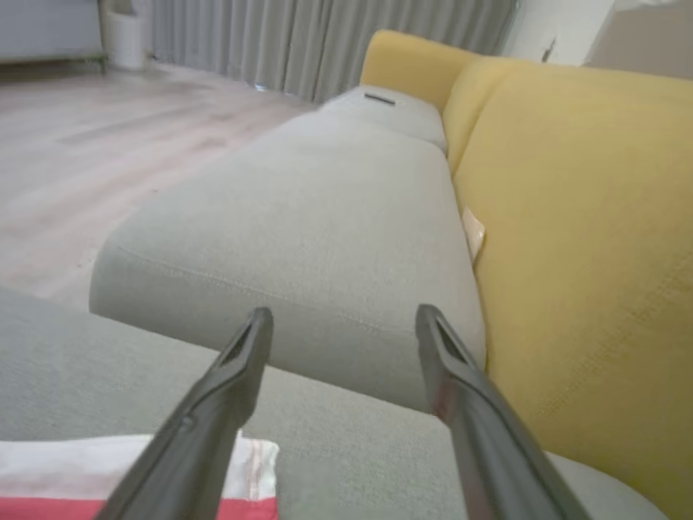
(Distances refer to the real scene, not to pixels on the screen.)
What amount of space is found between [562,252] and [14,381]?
0.533 m

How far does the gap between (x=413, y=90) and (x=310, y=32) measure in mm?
1326

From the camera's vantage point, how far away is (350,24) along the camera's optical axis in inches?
121.09

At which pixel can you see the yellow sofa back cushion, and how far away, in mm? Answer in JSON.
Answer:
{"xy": [634, 253], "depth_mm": 323}

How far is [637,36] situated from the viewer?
3.391 ft

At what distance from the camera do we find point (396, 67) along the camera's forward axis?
2.406 m

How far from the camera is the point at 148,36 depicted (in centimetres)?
314.8

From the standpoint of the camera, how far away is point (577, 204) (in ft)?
1.427

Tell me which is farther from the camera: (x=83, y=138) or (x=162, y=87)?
(x=162, y=87)

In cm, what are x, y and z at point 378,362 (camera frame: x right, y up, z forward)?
(4.0, -12.9, 43.7)

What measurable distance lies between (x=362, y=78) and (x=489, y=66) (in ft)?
4.291

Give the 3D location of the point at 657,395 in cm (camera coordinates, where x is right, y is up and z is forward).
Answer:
(29.5, -12.8, 32.5)

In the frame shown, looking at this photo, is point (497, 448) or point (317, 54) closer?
point (497, 448)

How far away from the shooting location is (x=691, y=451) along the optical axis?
347 mm

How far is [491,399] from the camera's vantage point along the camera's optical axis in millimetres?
72

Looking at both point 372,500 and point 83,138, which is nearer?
point 372,500

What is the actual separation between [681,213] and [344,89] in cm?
337.0

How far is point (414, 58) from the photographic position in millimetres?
2343
